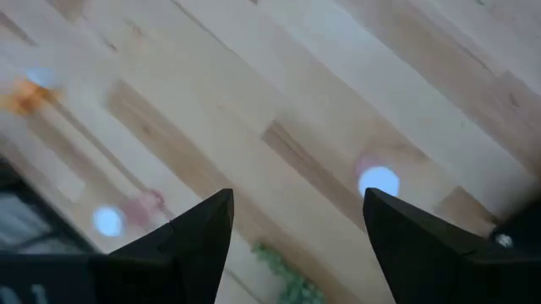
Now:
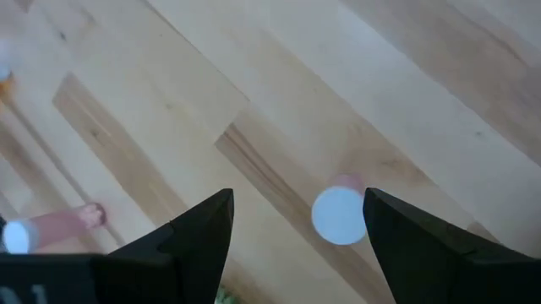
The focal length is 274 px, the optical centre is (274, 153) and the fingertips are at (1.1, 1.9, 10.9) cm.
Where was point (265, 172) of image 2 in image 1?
[303, 157]
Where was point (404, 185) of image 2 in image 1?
[412, 163]
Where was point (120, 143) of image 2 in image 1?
[174, 139]
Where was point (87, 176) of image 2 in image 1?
[142, 168]
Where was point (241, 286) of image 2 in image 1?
[286, 248]
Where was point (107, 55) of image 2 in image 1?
[158, 64]
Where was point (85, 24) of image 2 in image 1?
[133, 35]
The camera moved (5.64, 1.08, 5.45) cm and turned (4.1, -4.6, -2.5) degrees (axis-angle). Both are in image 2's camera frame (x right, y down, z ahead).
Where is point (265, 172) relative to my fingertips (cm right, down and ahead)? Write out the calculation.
Match in image 1: (303, 157)
Lens distortion: small
Corrected for the turn = (303, 157) rotated by (-4.1, 4.6, 2.5) degrees = (325, 179)
Shift in x = 325 - 265 = 60 px
Pixels from centre = 325 - 274 = 51 px
Depth = (focal length * move right - pixels from centre * move ahead) / shift = (274 * 5.64 - 51 * 5.45) / 60 = (1545.36 - 277.95) / 60 = 1267.41 / 60 = 21.1 cm
Right of the camera = (x - centre x) * depth / focal length = (265 - 274) * 21.1 / 274 = -0.7 cm
Down from the camera = (y - centre y) * depth / focal length = (172 - 153) * 21.1 / 274 = 1.5 cm
From the fingertips = (right, down, depth) - fingertips = (-0.7, 1.5, 21.1) - (1.1, 1.9, 10.9) = (-1.8, -0.4, 10.2) cm
Between the fingers? no
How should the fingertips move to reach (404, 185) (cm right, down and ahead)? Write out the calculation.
Match in image 1: (412, 163)
Lens distortion: small
Corrected for the turn = (412, 163) rotated by (-4.1, 4.6, 2.5) degrees = (441, 190)
Shift in x = 441 - 404 = 37 px
Pixels from centre = 441 - 274 = 167 px
Depth = (focal length * move right - pixels from centre * move ahead) / shift = (274 * 5.64 - 167 * 5.45) / 37 = (1545.36 - 910.15) / 37 = 635.21 / 37 = 17.2 cm
Right of the camera = (x - centre x) * depth / focal length = (404 - 274) * 17.2 / 274 = 8.2 cm
Down from the camera = (y - centre y) * depth / focal length = (185 - 153) * 17.2 / 274 = 2.0 cm
From the fingertips = (right, down, depth) - fingertips = (8.2, 2.0, 17.2) - (1.1, 1.9, 10.9) = (7.1, 0.1, 6.3) cm
Between the fingers? no
